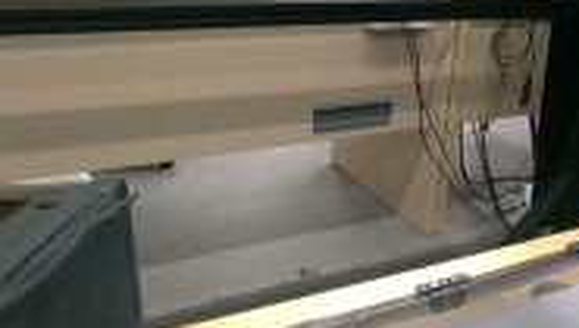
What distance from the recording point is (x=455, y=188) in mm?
1937

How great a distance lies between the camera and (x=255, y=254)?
1.792 metres

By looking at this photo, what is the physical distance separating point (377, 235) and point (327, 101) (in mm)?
489

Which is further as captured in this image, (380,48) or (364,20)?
(380,48)

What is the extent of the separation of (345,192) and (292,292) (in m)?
0.592

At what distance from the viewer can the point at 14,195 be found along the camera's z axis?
193.1 centimetres

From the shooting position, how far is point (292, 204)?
2.066 metres

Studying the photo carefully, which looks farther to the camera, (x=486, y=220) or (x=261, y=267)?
(x=486, y=220)

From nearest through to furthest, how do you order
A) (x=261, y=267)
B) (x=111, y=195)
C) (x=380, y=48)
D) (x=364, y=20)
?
1. (x=111, y=195)
2. (x=364, y=20)
3. (x=380, y=48)
4. (x=261, y=267)

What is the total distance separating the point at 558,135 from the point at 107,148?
39.38 inches

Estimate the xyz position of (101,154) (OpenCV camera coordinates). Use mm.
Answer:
(-374, -19, 1450)

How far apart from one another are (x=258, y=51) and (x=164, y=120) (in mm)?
244

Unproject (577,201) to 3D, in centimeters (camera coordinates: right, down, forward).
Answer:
(68.9, 9.1, 154.1)

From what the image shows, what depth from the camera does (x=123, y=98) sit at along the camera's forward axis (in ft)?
4.639

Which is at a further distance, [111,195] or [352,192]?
[352,192]

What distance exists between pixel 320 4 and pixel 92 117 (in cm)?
54.8

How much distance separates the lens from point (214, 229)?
1908mm

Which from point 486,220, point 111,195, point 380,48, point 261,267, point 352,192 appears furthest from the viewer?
point 352,192

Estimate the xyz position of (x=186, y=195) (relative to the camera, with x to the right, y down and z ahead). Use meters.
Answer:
(-0.300, 0.094, 2.112)

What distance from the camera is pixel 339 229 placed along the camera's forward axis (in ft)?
6.287

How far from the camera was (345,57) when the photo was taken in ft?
5.106

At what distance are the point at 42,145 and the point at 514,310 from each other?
119.9cm

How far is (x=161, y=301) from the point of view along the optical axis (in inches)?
62.83
